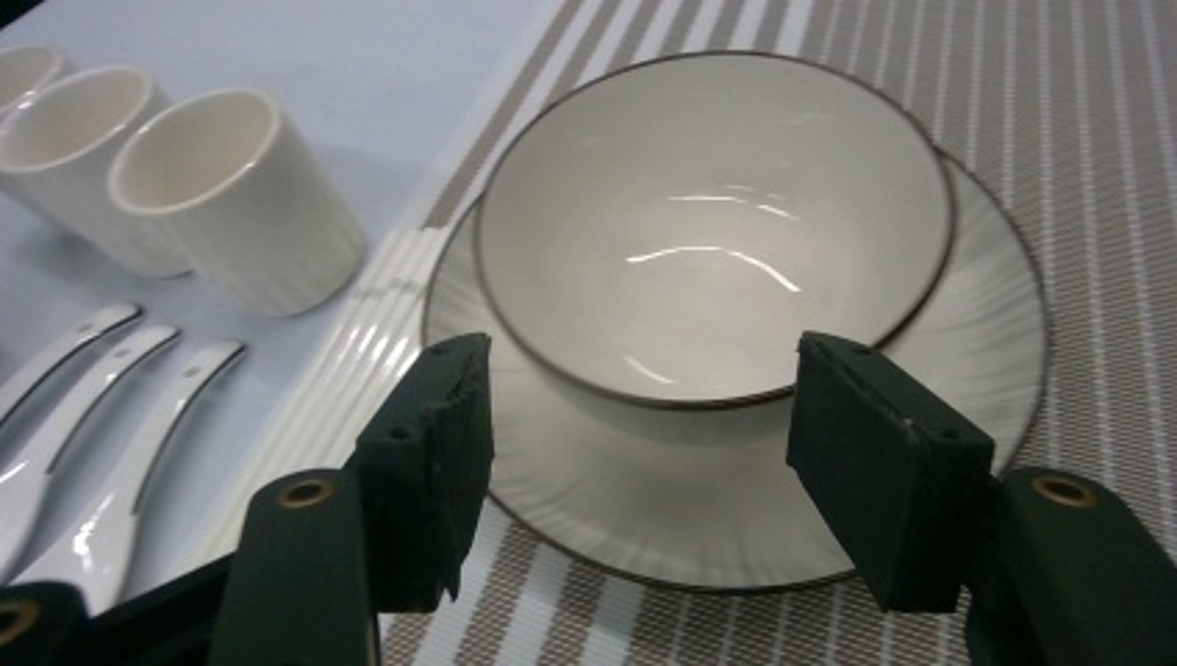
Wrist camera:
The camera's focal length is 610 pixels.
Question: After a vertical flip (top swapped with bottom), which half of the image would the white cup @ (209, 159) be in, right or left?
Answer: left

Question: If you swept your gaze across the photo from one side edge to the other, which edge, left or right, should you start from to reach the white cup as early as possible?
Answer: left

